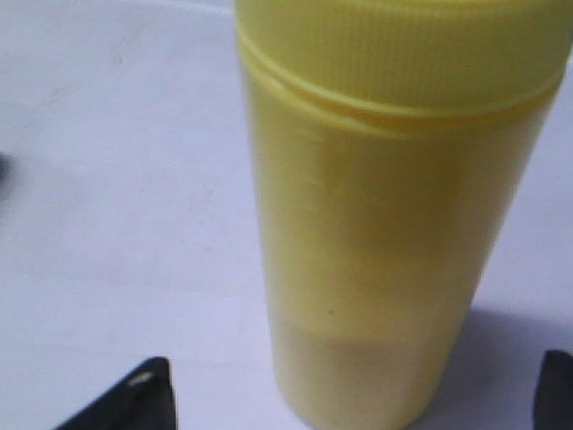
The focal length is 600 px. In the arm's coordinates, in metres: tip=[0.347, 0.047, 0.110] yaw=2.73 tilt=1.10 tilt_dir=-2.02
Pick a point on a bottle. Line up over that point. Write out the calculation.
Bottle: at (390, 201)
Going straight down, the gripper lands: below the image
Offset right in the image ≈ 0.003 m
Offset up in the image ≈ 0.029 m
Image right, in the arm's axes = (cos(yaw), sin(yaw)) = (cos(2.73), sin(2.73)) = (-0.916, 0.400)
Image up, in the arm's axes = (-sin(yaw), cos(yaw)) = (-0.400, -0.916)
Move = offset right × image right + offset up × image up = 0.003 × (-0.916, 0.400) + 0.029 × (-0.400, -0.916) = (-0.014, -0.025) m
New position = tip + move = (0.347, 0.047) + (-0.014, -0.025) = (0.333, 0.022) m
Distance to move = √((-0.014)² + (-0.025)²) = 0.029 m
Already lined up (within 0.02 m)? 0.029 ≥ 0.02, so no
